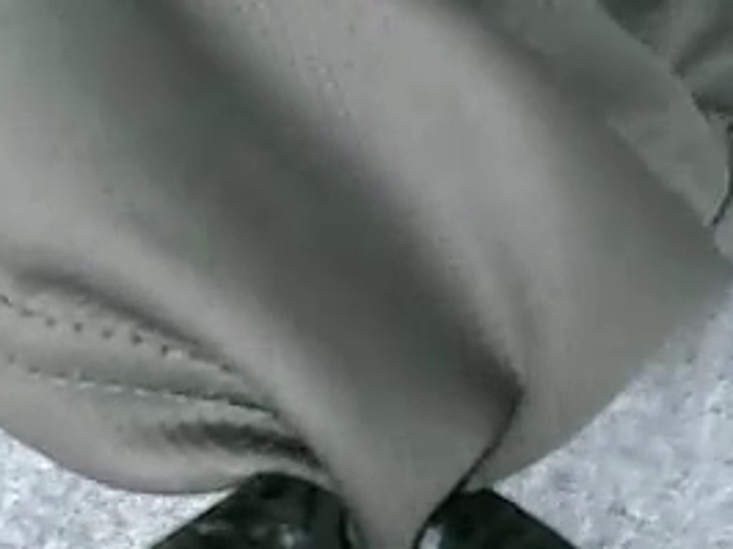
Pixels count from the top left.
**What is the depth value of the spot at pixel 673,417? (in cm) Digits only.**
19.3

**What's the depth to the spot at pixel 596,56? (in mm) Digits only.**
162

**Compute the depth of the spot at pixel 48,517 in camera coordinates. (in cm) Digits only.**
20.4

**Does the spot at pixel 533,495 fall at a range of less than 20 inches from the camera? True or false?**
true

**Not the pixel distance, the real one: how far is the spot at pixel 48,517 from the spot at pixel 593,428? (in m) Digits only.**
0.089

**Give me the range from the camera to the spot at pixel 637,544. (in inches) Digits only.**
7.9

